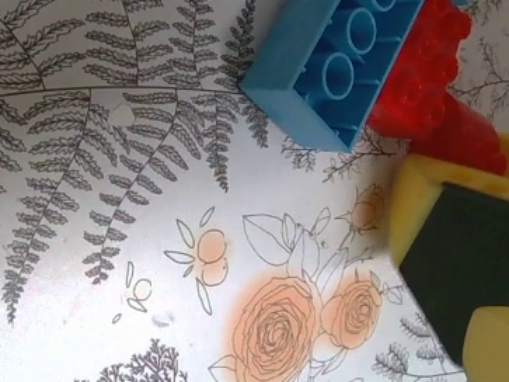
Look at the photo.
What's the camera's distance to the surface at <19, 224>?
12.1cm.
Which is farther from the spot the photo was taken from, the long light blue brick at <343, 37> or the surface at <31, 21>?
The long light blue brick at <343, 37>.
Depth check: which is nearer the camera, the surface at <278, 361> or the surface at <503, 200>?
The surface at <503, 200>.
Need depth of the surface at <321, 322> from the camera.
20.1cm.
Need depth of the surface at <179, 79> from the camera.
14.4cm.
